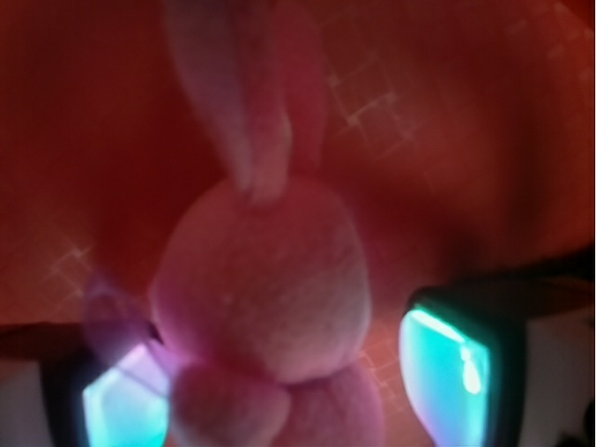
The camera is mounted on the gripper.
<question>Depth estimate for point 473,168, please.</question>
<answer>About 0.07 metres.</answer>
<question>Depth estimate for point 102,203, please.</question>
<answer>About 0.07 metres.</answer>
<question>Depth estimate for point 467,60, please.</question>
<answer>About 0.06 metres.</answer>
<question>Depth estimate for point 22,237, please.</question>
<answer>About 0.07 metres.</answer>
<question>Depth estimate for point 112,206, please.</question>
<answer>About 0.07 metres.</answer>
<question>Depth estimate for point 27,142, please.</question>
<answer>About 0.06 metres.</answer>
